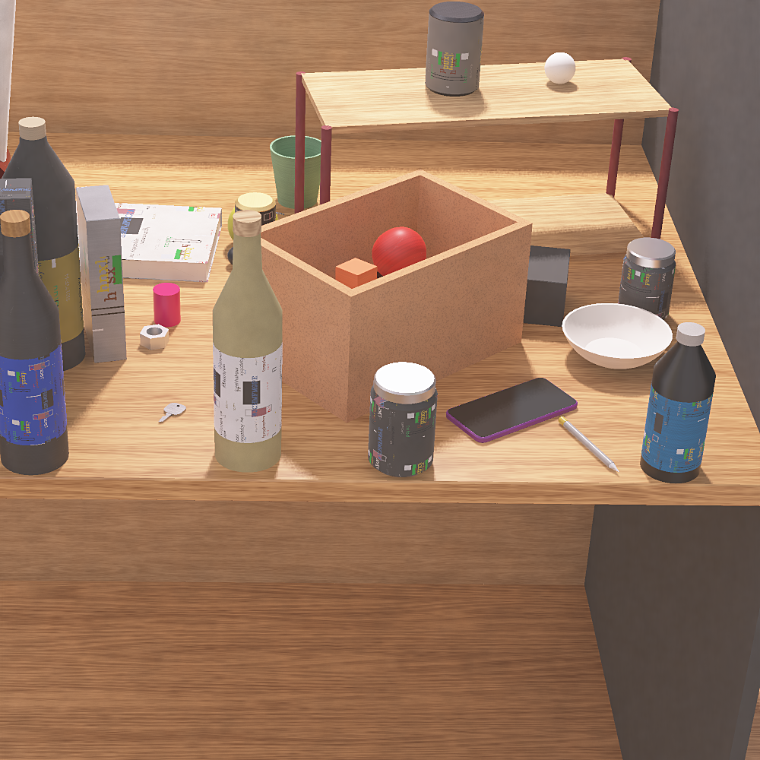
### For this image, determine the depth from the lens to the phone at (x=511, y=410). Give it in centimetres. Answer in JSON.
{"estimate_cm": 201}

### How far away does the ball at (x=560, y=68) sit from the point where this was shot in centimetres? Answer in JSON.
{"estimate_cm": 230}

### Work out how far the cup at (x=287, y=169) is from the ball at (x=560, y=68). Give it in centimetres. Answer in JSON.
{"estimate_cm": 42}

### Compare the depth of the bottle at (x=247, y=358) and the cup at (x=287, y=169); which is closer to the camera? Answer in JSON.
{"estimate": "bottle"}

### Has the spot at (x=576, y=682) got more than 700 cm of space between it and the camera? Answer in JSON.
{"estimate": false}

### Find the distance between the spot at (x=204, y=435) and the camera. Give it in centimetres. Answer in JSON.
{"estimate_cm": 195}

